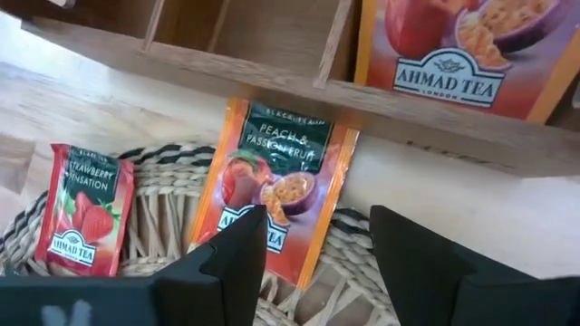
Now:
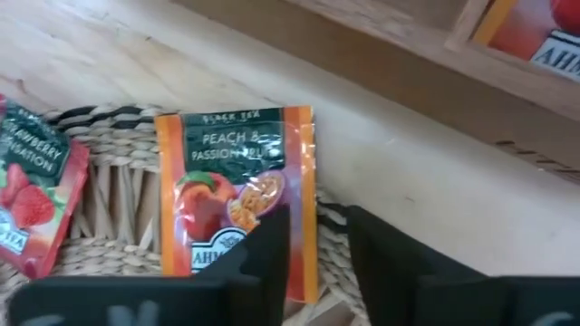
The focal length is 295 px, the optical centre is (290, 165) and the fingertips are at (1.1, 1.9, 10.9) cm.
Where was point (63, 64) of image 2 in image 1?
[86, 139]
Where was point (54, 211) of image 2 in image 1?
[113, 223]
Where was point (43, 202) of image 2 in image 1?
[104, 217]
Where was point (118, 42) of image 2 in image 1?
[121, 116]
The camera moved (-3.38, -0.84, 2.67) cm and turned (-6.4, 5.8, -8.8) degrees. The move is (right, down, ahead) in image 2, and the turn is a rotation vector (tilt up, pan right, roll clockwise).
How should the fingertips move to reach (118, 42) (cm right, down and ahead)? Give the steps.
In image 1: (121, 116)
Lens distortion: small
Corrected for the turn = (121, 116) rotated by (6.4, -5.8, 8.8) degrees = (86, 46)
Shift in x = 86 - 118 = -32 px
Pixels from centre = 86 - 290 = -204 px
Depth = (focal length · move right - pixels from centre · move ahead) / shift = (295 · (-3.38) - (-204) · 2.67) / (-32) = (-997.1 - (-544.68)) / (-32) = -452.42 / (-32) = 14.1 cm
Right of the camera ≈ -8.4 cm
Down from the camera ≈ -6.0 cm
Offset = (right, down, depth) - fingertips = (-8.4, -6.0, 14.1) - (1.1, 1.9, 10.9) = (-9.5, -7.9, 3.2) cm
Between the fingers? no
